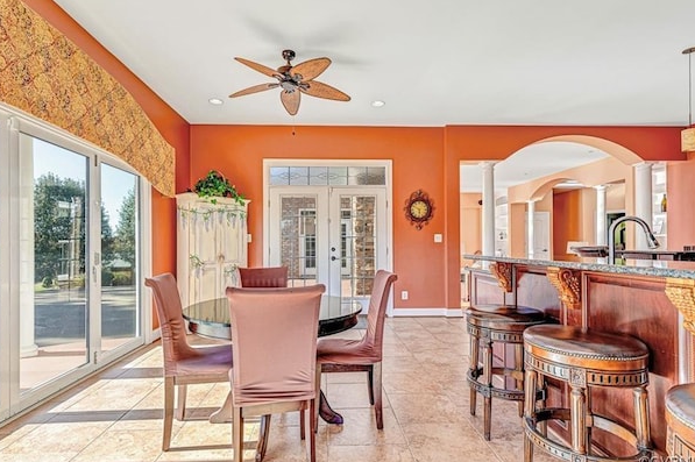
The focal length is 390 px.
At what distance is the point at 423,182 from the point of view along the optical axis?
5744 millimetres

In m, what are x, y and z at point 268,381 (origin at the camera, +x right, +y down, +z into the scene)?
(-0.36, 0.68, 1.78)

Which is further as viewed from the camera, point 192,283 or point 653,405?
point 192,283

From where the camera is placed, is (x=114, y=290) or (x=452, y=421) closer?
(x=452, y=421)

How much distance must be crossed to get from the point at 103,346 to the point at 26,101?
2.27 meters

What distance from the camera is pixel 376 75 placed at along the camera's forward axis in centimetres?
392

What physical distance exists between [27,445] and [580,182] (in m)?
9.92

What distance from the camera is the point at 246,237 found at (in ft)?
17.5

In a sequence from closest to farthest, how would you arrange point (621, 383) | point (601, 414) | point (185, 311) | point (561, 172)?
point (621, 383)
point (601, 414)
point (185, 311)
point (561, 172)

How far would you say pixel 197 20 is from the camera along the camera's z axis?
9.47 feet

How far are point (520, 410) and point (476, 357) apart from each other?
1.51ft

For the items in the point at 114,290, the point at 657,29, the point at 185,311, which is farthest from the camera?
the point at 114,290

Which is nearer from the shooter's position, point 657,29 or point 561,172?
point 657,29

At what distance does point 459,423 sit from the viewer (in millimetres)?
2513

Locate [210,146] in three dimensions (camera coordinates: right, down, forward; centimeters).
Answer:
(-196, -121, 555)

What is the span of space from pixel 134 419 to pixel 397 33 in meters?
3.36

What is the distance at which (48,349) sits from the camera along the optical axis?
2.91 meters

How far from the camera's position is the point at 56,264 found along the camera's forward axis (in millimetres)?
2979

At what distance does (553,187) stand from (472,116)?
22.0ft

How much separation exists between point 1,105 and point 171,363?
6.17 ft

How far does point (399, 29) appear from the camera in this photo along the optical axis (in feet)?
10.1

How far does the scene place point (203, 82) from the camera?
4.03 m

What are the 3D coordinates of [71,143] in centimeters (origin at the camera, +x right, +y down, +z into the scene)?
(-221, -70, 309)
